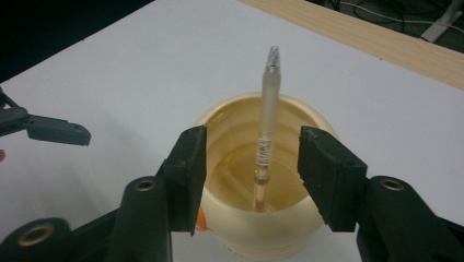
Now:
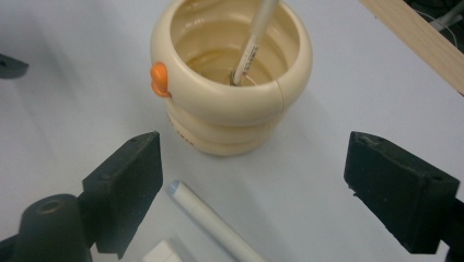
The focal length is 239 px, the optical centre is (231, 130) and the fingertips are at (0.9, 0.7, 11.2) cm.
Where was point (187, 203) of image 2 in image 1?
out of view
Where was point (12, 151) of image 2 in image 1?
out of view
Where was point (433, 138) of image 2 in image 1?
out of view
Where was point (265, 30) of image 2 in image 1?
[275, 122]
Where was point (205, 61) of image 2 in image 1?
[230, 159]
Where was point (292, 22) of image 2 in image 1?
[298, 108]
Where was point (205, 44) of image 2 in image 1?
[225, 147]
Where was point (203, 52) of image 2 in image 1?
[226, 154]
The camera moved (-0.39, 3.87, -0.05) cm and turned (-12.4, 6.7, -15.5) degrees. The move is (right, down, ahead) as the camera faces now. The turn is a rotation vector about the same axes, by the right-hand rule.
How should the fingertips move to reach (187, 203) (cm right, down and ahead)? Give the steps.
Match in image 1: out of view, so can't triangulate
Estimated depth ≈ 18.6 cm
Right of the camera = (x − centre x) × depth ÷ focal length = (187 − 231) × 18.6 ÷ 239 = -3.4 cm
Down from the camera = (y − centre y) × depth ÷ focal length = (203 − 130) × 18.6 ÷ 239 = 5.7 cm
Offset = (right, down, depth) − fingertips = (-3.4, 5.7, 18.6) − (0.9, 0.7, 11.2) = (-4.3, 5.0, 7.4) cm
Would closing now pinch that exact spot? no
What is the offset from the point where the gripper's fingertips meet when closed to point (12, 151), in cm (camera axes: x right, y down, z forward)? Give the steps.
Match in image 1: out of view, so can't triangulate
Estimated depth ≈ 19.6 cm
Right of the camera ≈ -18.2 cm
Down from the camera ≈ 1.7 cm
Offset = (right, down, depth) − fingertips = (-18.2, 1.7, 19.6) − (0.9, 0.7, 11.2) = (-19.1, 1.0, 8.4) cm
Would closing now pinch that exact spot? no
